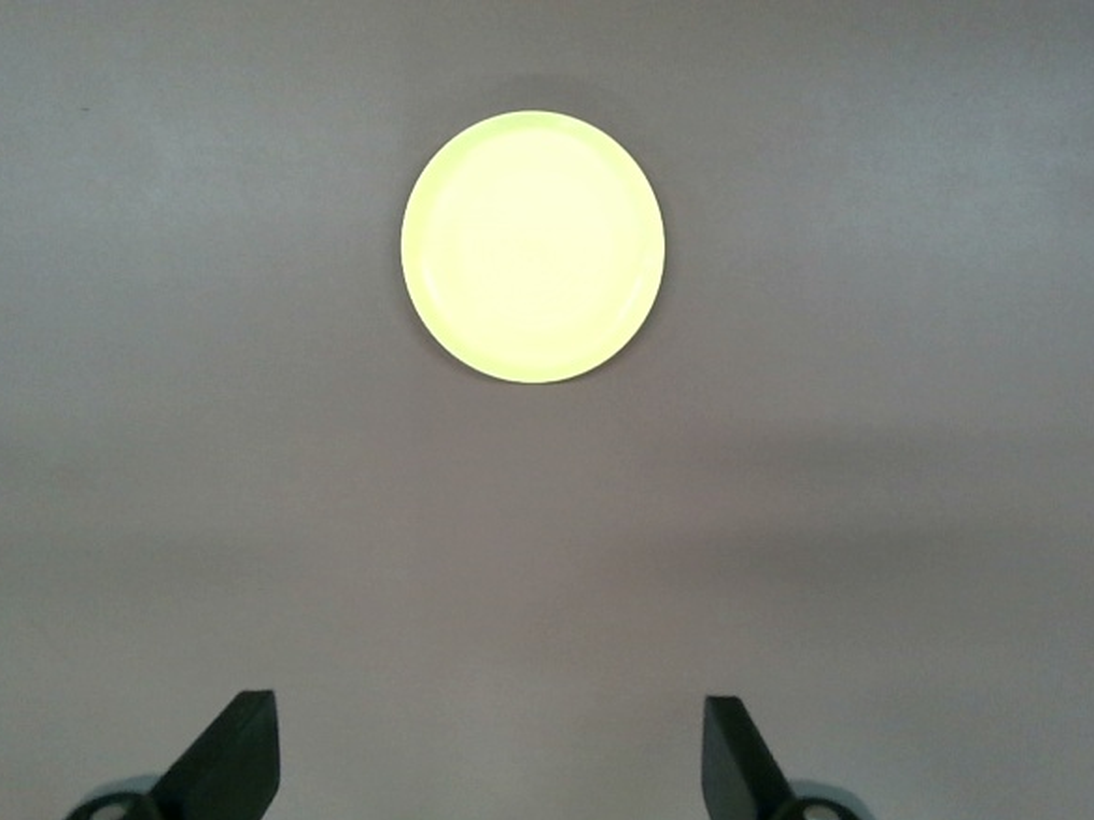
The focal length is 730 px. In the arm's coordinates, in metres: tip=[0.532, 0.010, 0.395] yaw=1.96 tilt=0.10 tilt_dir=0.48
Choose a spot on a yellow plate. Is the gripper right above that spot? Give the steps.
Yellow plate: pixel (531, 234)
Going straight down, the gripper lands at: (521, 420)
Offset right in the image ≈ 0.009 m
Offset up in the image ≈ 0.136 m
Image right, in the arm's axes = (cos(yaw), sin(yaw)) = (cos(1.96), sin(1.96)) = (-0.379, 0.925)
Image up, in the arm's axes = (-sin(yaw), cos(yaw)) = (-0.925, -0.379)
Move = offset right × image right + offset up × image up = 0.009 × (-0.379, 0.925) + 0.136 × (-0.925, -0.379) = (-0.129, -0.043) m
Target = tip + move = (0.532, 0.010) + (-0.129, -0.043) = (0.403, -0.033) m
Distance to move = √((-0.129)² + (-0.043)²) = 0.136 m
Lined up (within 0.02 m)? 0.136 ≥ 0.02, so no
